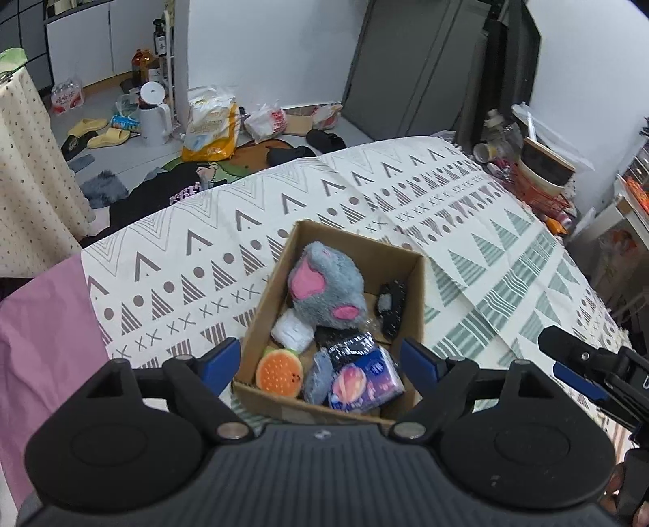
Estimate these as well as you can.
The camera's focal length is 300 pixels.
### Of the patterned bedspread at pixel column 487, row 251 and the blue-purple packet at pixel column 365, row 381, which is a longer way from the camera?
The patterned bedspread sits farther back.

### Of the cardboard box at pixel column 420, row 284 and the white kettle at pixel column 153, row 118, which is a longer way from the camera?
The white kettle sits farther back.

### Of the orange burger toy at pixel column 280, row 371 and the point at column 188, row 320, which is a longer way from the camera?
The point at column 188, row 320 sits farther back.

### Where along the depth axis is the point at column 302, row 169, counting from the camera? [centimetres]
It's 51.5 centimetres away.

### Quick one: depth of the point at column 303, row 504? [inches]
It's about 1.6 inches away.

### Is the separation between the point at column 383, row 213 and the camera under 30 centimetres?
No.

